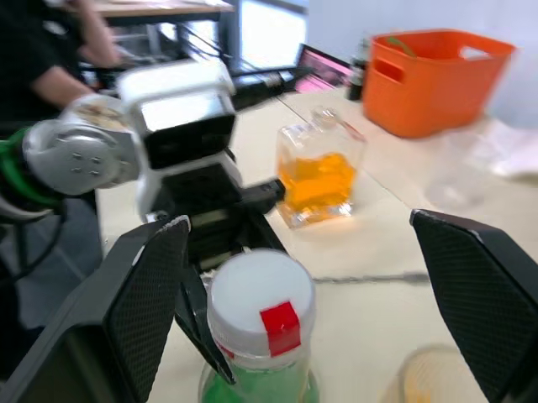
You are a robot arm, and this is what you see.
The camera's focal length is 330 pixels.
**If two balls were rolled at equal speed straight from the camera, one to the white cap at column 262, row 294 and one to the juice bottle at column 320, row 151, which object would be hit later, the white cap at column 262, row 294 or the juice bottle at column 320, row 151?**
The juice bottle

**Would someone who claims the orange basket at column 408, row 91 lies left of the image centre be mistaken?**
Yes

